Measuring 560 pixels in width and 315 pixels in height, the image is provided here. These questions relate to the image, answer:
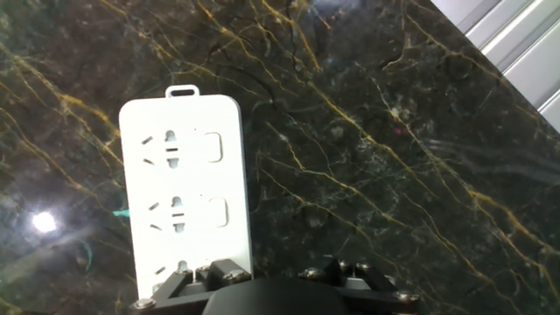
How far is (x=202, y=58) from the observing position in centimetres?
27.0

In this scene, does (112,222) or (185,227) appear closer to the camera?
(185,227)

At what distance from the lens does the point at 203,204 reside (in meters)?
0.251

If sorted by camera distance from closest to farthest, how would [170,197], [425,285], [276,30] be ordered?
[170,197]
[276,30]
[425,285]

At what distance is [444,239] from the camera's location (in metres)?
0.293

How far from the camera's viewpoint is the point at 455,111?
0.930 feet

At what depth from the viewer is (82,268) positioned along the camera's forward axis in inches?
11.05

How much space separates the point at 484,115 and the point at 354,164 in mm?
99

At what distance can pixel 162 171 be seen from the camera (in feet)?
0.812

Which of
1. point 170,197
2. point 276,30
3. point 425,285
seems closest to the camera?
point 170,197

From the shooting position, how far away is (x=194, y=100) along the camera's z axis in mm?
245

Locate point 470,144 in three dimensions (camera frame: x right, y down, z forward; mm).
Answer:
(135, -7, 286)

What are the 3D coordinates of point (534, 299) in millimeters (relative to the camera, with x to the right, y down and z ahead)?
(192, 111, 302)

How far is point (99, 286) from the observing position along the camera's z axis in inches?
11.13

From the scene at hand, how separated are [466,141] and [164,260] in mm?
224

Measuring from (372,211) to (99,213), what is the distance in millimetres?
194

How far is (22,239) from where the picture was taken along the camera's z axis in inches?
10.87

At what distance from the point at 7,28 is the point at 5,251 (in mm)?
152

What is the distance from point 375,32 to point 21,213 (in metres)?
0.275

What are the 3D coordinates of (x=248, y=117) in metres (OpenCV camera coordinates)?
(-0.024, -0.025, 0.276)

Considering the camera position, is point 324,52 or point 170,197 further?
point 324,52

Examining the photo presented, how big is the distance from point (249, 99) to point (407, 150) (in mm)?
119

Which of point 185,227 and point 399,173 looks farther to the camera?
point 399,173
